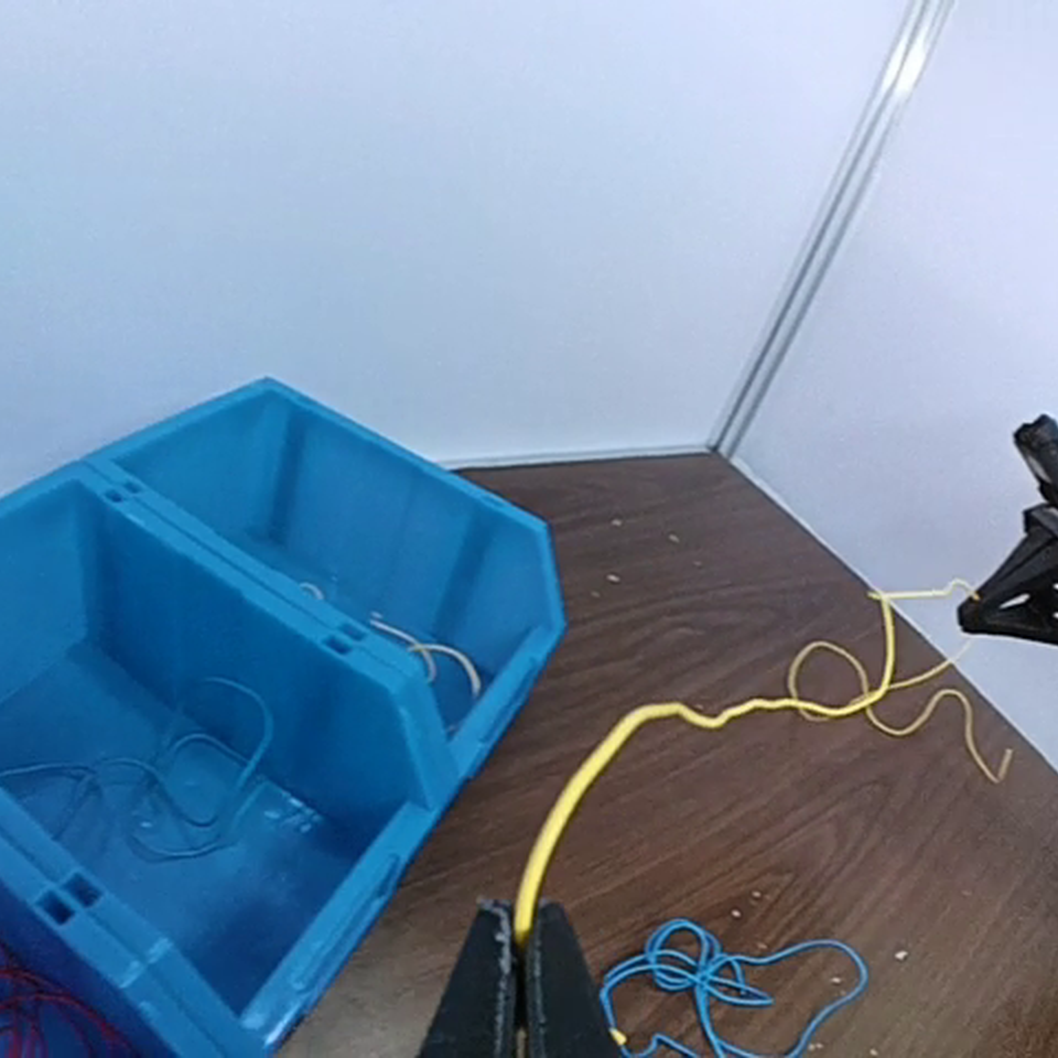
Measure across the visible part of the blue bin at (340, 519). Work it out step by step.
Real size: about 24.6 cm
Edge pixels: (209, 403), (537, 678)
Size in the image = sqrt((537 - 209)^2 + (678 - 403)^2) = 428 px
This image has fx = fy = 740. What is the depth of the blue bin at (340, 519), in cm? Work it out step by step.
Distance from the camera = focal length * real size / size in the image = 740 * 24.6 / 428 = 42.5 cm
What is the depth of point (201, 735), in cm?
35.4
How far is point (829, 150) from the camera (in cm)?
69.4
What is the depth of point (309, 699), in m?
0.308
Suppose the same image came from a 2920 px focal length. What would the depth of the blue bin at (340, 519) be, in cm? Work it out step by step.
Distance from the camera = focal length * real size / size in the image = 2920 * 24.6 / 428 = 167.8 cm
